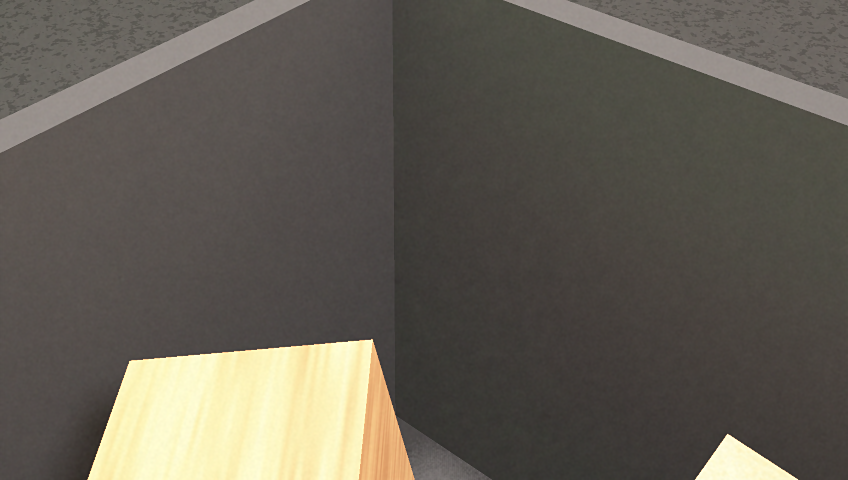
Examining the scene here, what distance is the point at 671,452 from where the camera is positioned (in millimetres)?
239

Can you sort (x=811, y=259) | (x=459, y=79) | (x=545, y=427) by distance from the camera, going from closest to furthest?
(x=811, y=259) < (x=459, y=79) < (x=545, y=427)

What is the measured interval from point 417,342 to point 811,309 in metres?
0.131

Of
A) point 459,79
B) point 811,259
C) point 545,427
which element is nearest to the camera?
point 811,259

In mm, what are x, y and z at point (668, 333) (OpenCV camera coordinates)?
(58, 22, 217)

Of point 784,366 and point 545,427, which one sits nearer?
point 784,366

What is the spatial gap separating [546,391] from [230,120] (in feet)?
0.397

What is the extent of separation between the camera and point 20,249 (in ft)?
0.540

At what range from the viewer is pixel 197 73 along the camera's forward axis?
18.0 cm

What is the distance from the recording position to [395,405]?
12.54 inches

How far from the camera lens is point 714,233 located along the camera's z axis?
194mm

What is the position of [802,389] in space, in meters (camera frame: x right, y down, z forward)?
(0.082, 0.033, 0.200)

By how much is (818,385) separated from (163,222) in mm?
143

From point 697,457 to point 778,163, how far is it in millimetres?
90

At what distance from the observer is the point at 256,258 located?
0.221m

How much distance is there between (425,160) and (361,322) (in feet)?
0.195

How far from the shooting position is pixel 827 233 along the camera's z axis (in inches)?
6.96

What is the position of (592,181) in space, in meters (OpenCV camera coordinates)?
(0.038, -0.013, 0.208)

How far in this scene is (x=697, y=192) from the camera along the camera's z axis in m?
0.191

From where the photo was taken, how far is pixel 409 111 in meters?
0.236

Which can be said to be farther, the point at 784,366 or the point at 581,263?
the point at 581,263

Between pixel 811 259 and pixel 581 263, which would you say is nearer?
pixel 811 259
